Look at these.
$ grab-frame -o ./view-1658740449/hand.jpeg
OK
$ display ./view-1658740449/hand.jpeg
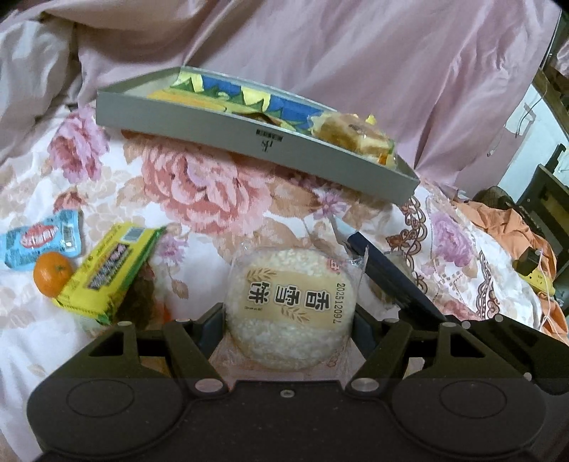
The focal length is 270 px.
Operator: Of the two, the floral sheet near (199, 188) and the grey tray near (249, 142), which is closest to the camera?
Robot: the grey tray
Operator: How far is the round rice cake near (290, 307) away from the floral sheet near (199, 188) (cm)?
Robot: 19.1 cm
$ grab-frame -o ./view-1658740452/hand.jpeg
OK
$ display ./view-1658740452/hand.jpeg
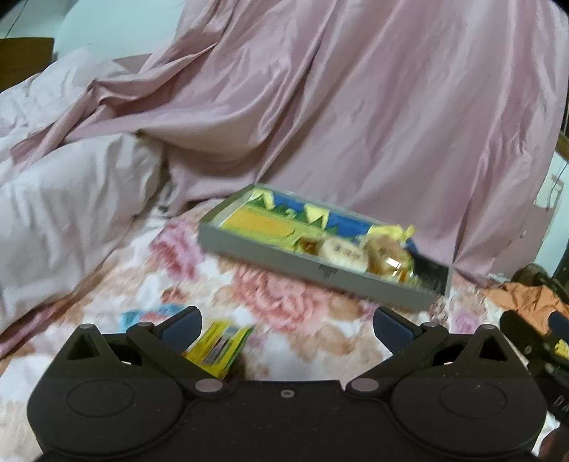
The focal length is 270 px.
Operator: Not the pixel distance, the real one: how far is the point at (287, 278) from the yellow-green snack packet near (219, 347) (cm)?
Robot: 14.4 cm
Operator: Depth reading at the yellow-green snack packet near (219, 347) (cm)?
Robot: 28.2 cm
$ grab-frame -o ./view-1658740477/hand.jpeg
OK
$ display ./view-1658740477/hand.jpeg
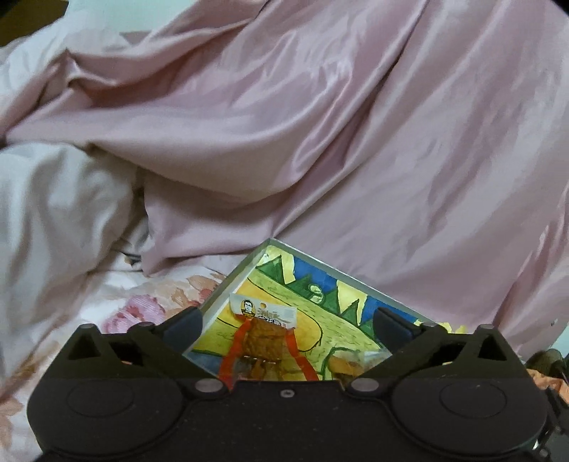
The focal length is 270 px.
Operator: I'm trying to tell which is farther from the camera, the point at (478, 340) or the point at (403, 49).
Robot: the point at (403, 49)
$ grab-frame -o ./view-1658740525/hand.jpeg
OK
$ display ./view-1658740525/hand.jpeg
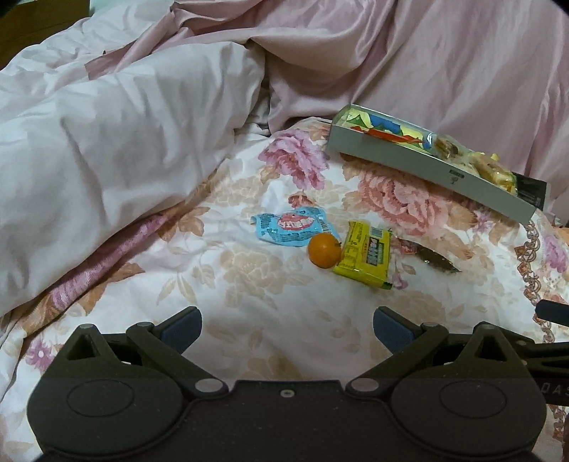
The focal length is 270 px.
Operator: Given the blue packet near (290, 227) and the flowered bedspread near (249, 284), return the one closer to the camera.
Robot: the flowered bedspread
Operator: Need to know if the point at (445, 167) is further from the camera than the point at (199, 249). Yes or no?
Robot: yes
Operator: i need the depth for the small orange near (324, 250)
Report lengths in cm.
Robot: 25.8 cm
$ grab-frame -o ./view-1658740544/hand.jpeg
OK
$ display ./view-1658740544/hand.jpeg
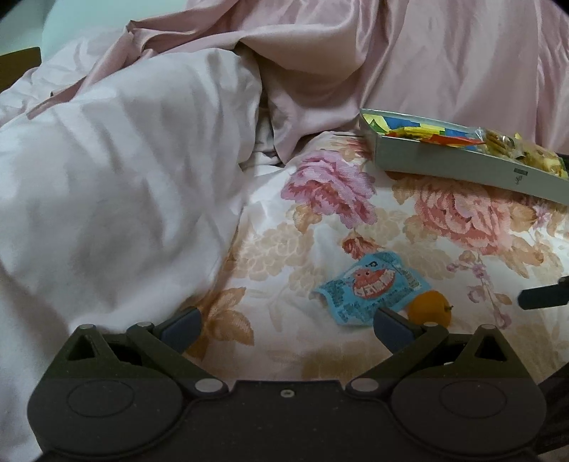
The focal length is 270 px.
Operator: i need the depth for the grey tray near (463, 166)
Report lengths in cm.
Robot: 22.8 cm
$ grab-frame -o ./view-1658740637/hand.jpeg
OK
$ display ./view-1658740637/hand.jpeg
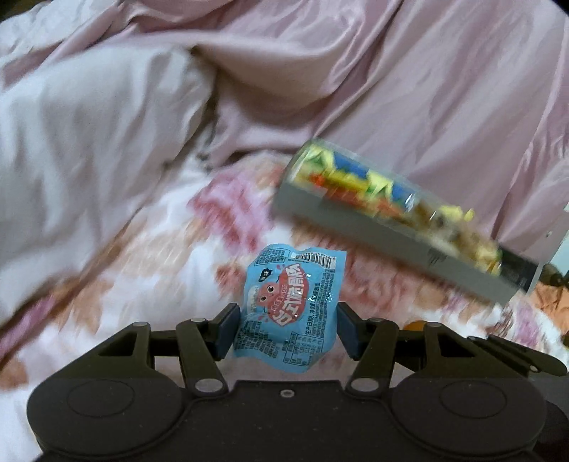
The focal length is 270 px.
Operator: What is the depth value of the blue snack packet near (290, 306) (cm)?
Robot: 14.3 cm
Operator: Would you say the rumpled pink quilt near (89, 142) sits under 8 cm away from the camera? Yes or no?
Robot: no
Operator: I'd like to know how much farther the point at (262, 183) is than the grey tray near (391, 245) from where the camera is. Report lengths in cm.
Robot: 4.9 cm
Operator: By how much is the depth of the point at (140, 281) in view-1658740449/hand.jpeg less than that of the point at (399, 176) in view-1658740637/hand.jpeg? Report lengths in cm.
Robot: 37.2 cm
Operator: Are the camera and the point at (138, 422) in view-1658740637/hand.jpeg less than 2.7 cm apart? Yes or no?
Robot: no
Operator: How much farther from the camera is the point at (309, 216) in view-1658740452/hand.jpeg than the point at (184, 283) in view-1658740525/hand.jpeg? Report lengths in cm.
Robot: 34.4 cm
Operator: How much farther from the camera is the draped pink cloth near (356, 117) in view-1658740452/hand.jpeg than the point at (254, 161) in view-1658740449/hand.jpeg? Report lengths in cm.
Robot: 32.1 cm
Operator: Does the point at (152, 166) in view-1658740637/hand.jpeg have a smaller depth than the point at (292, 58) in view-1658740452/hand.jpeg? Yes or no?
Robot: yes
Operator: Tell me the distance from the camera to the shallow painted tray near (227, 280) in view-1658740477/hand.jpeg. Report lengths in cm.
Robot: 27.6 cm
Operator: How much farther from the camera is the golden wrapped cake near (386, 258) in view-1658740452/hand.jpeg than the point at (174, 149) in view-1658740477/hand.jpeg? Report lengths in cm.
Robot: 13.7 cm
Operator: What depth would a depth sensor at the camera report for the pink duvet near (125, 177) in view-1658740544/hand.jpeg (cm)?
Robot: 11.6 cm
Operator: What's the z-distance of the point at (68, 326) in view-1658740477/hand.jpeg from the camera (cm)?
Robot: 20.8 cm
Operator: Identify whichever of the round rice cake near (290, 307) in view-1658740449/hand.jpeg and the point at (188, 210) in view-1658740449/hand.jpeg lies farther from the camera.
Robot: the point at (188, 210) in view-1658740449/hand.jpeg
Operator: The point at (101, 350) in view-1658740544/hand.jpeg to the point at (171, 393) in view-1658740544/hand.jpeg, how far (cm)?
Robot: 3.3 cm
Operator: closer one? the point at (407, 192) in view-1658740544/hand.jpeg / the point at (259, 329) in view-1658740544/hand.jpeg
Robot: the point at (259, 329) in view-1658740544/hand.jpeg
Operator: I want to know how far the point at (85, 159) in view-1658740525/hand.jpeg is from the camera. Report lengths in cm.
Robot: 15.5 cm
